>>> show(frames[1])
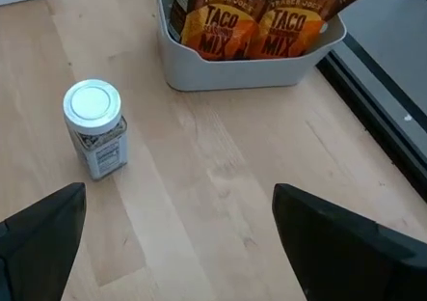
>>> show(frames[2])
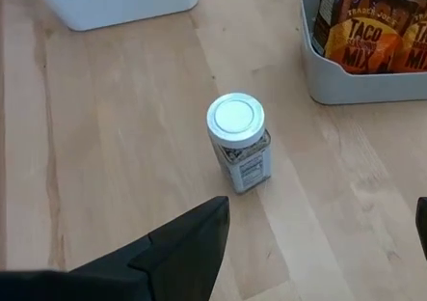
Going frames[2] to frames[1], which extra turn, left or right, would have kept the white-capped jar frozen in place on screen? left
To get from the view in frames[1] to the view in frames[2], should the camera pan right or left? left
